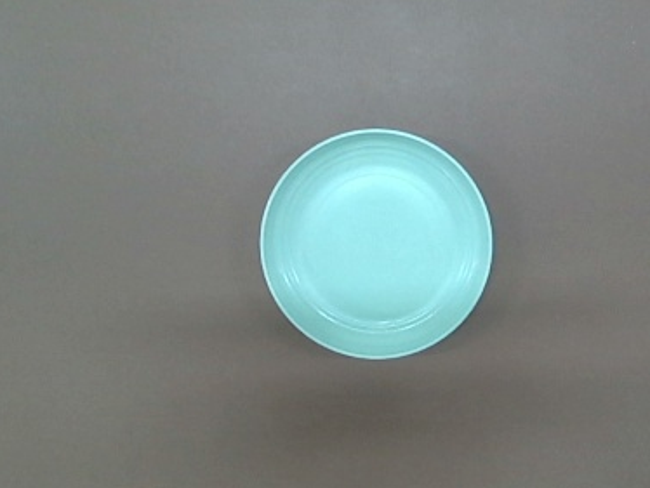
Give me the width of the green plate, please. about 19.8 cm
